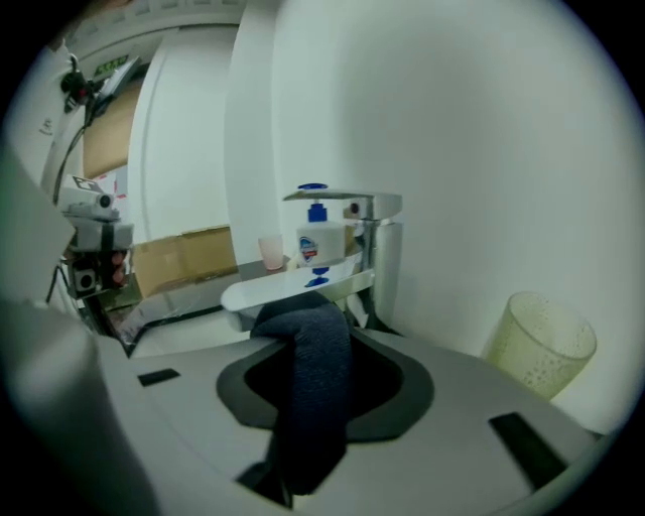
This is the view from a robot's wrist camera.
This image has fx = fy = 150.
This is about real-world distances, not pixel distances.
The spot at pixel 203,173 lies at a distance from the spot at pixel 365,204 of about 104.1 cm.
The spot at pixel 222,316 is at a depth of 26.0 cm.
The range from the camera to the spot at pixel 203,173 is 69.6 cm.
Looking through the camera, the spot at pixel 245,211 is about 55.4 cm away.
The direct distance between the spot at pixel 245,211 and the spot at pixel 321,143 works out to 41.5 cm.
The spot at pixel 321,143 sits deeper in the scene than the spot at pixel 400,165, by 12.1 cm.
